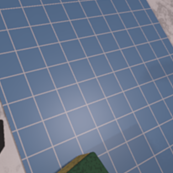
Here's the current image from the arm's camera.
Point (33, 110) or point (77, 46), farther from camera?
Point (77, 46) lies farther out.
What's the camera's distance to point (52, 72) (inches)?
About 10.3 inches.
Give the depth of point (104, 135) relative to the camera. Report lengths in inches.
Roughly 10.3 inches from the viewpoint.
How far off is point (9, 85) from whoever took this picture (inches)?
I'd estimate 9.3 inches.
